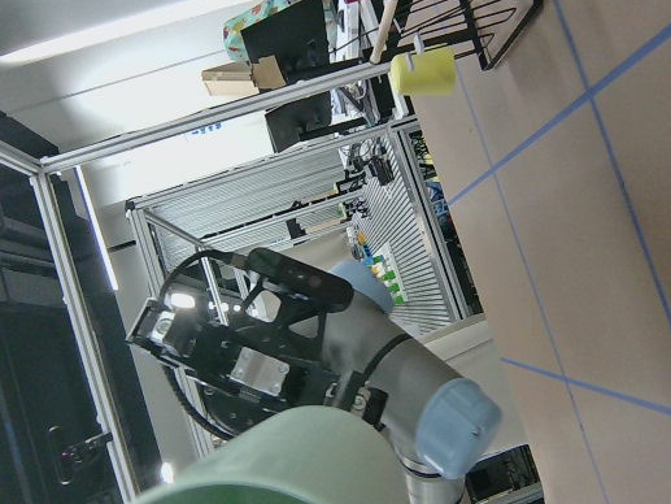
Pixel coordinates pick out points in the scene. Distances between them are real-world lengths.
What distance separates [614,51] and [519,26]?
0.165 meters

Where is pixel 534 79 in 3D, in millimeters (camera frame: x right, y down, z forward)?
(235, -204, 700)

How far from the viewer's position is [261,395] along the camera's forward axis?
41.8cm

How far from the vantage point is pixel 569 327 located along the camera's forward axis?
808 millimetres

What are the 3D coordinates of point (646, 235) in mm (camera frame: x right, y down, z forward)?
(307, -16, 579)

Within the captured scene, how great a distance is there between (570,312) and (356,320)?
419 millimetres

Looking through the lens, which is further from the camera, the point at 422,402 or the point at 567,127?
the point at 567,127

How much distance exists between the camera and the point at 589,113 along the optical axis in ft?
2.005

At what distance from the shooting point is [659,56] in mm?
487

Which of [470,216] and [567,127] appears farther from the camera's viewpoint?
[470,216]

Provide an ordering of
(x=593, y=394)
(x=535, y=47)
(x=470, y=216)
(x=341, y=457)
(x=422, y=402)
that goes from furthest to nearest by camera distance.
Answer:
(x=470, y=216) > (x=593, y=394) > (x=535, y=47) > (x=422, y=402) > (x=341, y=457)

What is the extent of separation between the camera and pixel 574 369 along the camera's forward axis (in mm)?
835

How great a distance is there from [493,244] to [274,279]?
0.609 m

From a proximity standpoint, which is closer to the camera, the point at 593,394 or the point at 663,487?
the point at 663,487

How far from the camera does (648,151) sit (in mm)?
539

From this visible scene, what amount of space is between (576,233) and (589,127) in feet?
0.468

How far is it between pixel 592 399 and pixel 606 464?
0.100 m

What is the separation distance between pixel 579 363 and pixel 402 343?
424 millimetres

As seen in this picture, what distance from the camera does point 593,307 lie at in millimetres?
727

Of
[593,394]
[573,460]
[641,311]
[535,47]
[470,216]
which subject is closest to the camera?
[641,311]

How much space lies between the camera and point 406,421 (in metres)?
0.476

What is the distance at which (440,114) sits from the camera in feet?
3.444

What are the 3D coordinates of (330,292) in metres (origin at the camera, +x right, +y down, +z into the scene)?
(-0.004, 0.033, 0.485)
